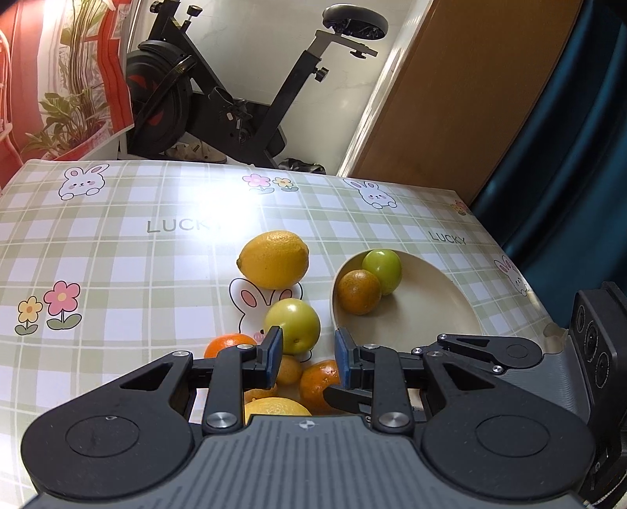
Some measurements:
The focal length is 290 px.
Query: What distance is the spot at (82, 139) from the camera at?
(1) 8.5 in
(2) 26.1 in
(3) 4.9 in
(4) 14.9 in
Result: 2
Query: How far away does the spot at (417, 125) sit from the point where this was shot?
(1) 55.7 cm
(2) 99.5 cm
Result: 1
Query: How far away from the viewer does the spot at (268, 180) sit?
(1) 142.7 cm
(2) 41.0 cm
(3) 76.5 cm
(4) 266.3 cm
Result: 2
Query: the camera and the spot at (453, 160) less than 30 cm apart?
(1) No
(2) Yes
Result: 1
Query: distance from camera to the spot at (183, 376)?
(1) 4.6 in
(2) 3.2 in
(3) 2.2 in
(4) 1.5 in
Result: 2
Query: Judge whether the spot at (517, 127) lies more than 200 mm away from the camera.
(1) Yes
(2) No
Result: 1
